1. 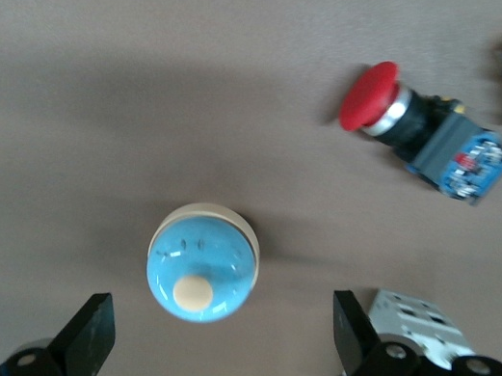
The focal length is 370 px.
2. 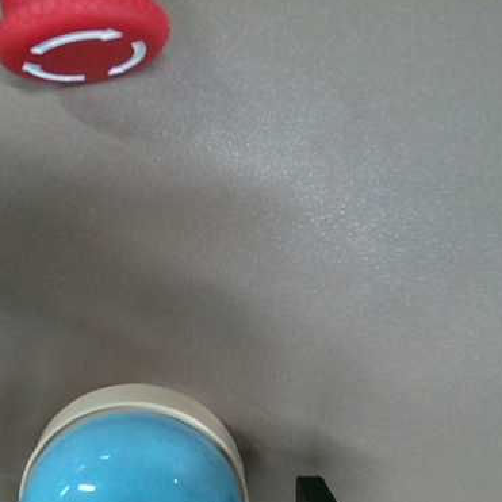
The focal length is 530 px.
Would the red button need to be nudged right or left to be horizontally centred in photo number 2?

right

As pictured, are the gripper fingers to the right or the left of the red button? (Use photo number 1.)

left

